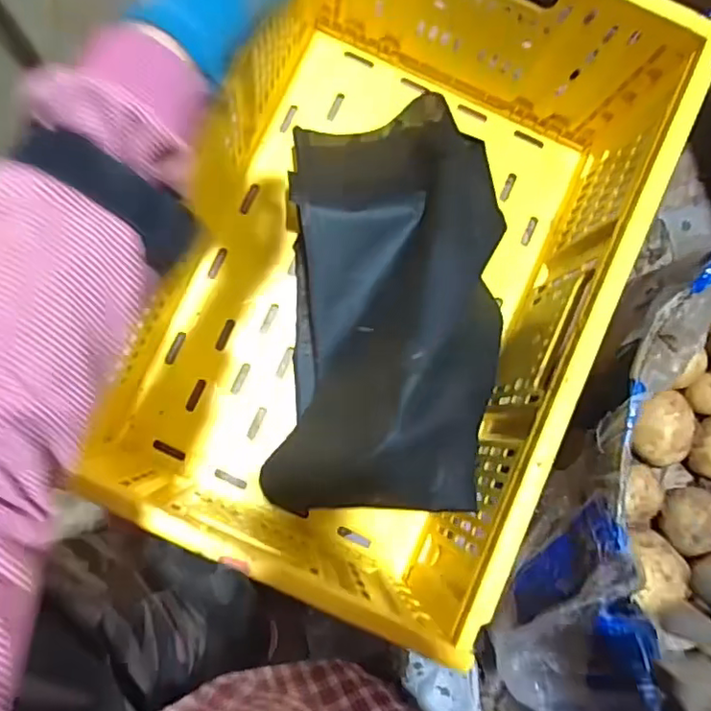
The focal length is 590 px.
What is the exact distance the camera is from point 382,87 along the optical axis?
714 millimetres

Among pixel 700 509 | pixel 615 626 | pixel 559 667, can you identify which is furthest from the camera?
pixel 700 509

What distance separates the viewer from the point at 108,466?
617 millimetres

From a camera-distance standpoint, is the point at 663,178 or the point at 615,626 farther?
the point at 663,178

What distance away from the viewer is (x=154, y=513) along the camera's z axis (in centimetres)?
44.2

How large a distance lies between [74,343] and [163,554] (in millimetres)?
290

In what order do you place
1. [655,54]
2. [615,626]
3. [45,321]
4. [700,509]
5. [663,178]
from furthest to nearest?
[700,509] → [655,54] → [663,178] → [615,626] → [45,321]

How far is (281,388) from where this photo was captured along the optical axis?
0.666 m

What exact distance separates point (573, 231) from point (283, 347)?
1.092ft

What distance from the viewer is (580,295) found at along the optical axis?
54.0 cm

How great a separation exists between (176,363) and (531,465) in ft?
1.295

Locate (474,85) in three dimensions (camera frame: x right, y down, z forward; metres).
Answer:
(0.136, -0.316, 0.704)

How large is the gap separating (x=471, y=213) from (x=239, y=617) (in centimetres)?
44.1

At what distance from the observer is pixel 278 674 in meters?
0.446

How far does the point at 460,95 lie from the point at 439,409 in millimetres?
420

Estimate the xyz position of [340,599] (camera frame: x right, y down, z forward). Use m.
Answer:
(-0.013, 0.189, 0.455)

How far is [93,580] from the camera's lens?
1.099 ft

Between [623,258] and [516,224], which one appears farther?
[516,224]

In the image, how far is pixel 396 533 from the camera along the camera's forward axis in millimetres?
669

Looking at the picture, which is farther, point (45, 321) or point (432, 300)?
point (432, 300)

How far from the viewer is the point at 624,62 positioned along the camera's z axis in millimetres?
599

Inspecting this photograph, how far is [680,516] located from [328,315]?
1.426 ft

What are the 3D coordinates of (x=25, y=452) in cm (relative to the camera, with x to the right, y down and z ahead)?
(-13.1, 3.8, 22.2)
